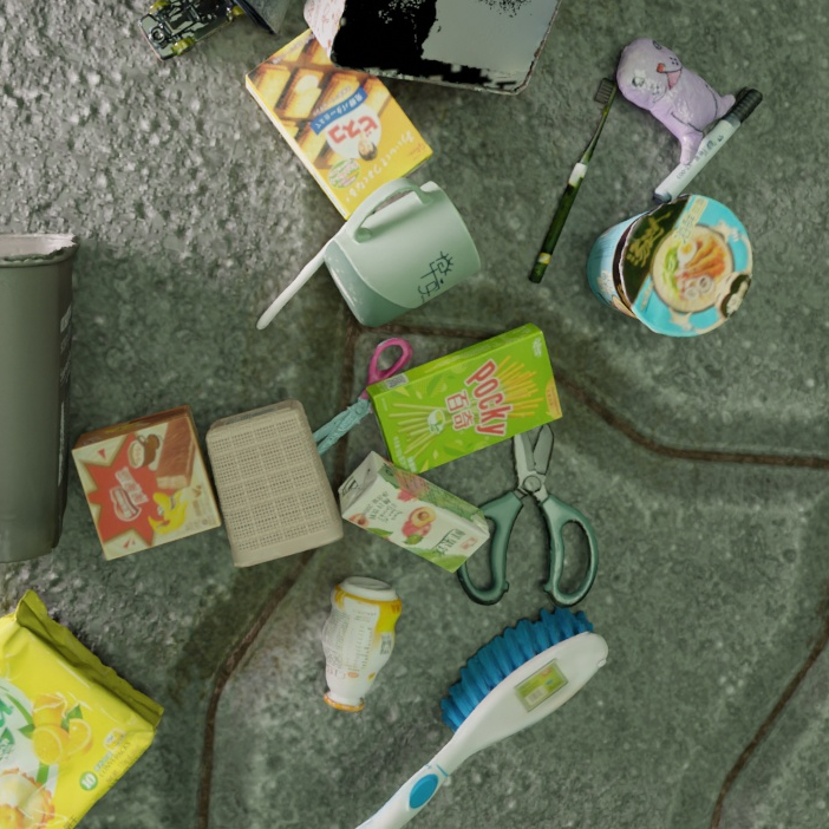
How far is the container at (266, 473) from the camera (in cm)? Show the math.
Edges: (250, 410), (291, 555)
Actual span across the line of sight ~ 12.2 cm
Span in the image = sqrt((291 - 250)**2 + (555 - 410)**2) = 151 px
Focal length ~ 1080 px
Depth = focal length * actual span / span in the image = 1080 * 12.2 / 151 = 87.3 cm
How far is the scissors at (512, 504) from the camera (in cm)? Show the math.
Edges: (547, 424), (547, 595)
Actual span across the line of sight ~ 15.1 cm
Span in the image = 595 - 424 = 171 px
Depth = focal length * actual span / span in the image = 1080 * 15.1 / 171 = 95.4 cm
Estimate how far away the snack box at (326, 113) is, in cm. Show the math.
Edges: (284, 45), (387, 182)
Actual span across the line of sight ~ 13.8 cm
Span in the image = sqrt((387 - 284)**2 + (182 - 45)**2) = 171 px
Depth = focal length * actual span / span in the image = 1080 * 13.8 / 171 = 87.2 cm
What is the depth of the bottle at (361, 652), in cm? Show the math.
Edges: (374, 578), (341, 710)
Actual span across the line of sight ~ 11.6 cm
Span in the image = sqrt((374 - 341)**2 + (710 - 578)**2) = 136 px
Depth = focal length * actual span / span in the image = 1080 * 11.6 / 136 = 92.1 cm
